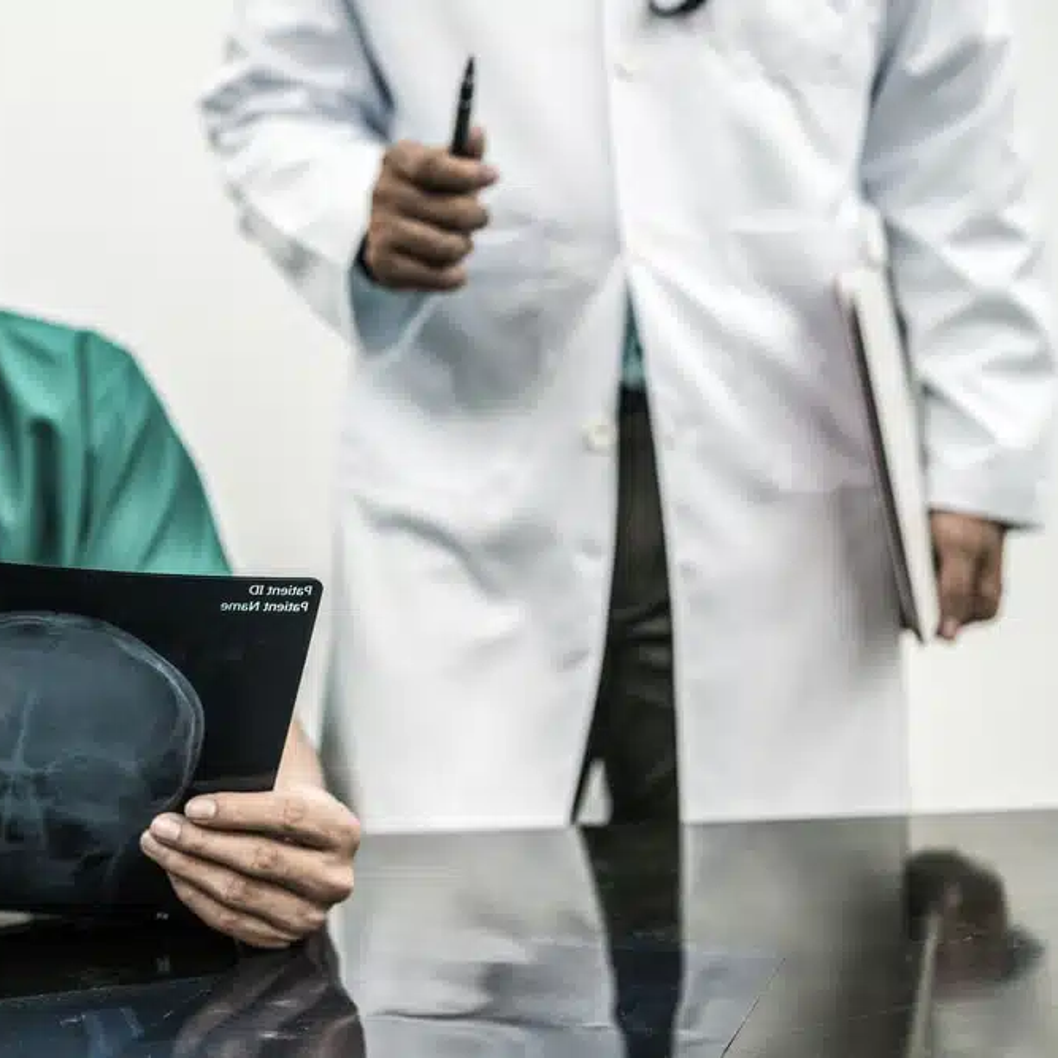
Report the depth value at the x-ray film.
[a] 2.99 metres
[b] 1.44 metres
b
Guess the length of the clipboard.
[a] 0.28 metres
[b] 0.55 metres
a
